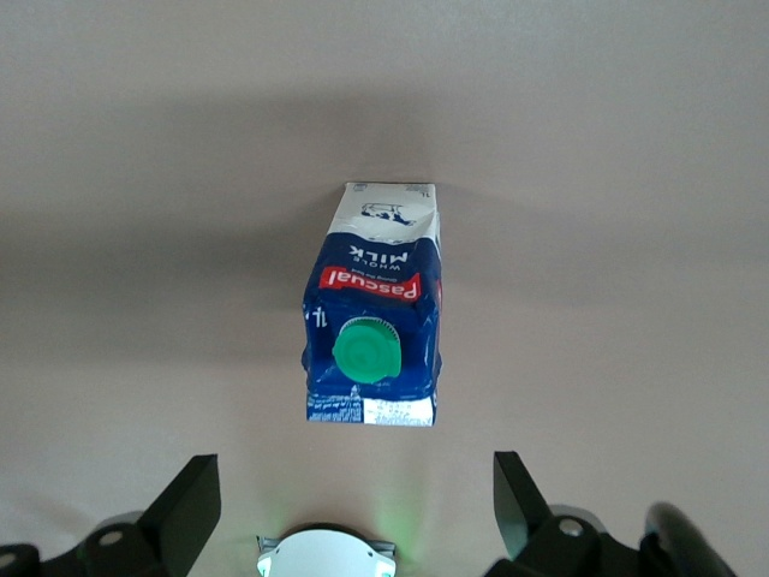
> What advance is still needed to bring the fingertips level with the milk at <371, 319>?
Along the gripper's pointing direction, the milk at <371, 319> lies ahead of the fingertips by 2.9 in.
> Does the direction the gripper faces take it within 0.7 in of the milk at <371, 319>?
no
